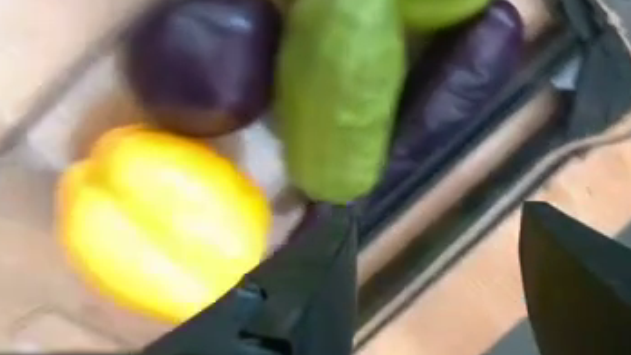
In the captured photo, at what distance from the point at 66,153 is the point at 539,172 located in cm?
25.8

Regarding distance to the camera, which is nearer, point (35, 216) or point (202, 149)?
point (202, 149)

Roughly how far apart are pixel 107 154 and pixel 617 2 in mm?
274

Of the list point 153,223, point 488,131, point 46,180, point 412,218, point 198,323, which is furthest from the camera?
point 412,218

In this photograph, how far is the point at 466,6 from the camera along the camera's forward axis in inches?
9.44

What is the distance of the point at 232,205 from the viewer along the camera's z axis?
0.249 meters

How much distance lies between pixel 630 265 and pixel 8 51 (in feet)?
0.844

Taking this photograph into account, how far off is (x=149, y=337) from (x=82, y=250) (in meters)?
0.124

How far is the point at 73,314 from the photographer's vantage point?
32.4 cm

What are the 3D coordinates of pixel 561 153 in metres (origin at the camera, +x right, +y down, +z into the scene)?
(0.147, -0.015, 0.343)

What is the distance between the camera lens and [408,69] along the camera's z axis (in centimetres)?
28.7

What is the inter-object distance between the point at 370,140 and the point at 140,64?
0.094 meters

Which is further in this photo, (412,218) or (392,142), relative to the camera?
(412,218)

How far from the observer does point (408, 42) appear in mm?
280

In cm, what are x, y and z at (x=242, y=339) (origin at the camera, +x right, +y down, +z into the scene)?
(-0.7, 1.7, 6.4)

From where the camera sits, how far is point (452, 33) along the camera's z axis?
10.61 inches

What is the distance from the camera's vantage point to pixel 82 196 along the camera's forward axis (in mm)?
237

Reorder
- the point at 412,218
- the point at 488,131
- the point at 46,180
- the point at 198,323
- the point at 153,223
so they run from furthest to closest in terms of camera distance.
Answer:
the point at 412,218, the point at 488,131, the point at 46,180, the point at 153,223, the point at 198,323

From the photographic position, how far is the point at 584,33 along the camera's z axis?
309 mm

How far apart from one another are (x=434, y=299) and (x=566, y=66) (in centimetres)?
17.3

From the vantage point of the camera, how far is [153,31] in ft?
0.734

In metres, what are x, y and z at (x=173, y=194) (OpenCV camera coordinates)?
(-0.055, 0.006, 0.238)

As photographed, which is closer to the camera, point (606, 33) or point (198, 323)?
point (198, 323)
